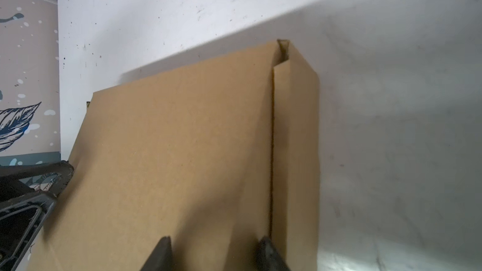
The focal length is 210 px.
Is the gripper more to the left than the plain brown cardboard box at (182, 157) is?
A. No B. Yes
A. No
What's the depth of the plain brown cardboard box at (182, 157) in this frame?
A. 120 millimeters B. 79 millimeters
A. 120 millimeters
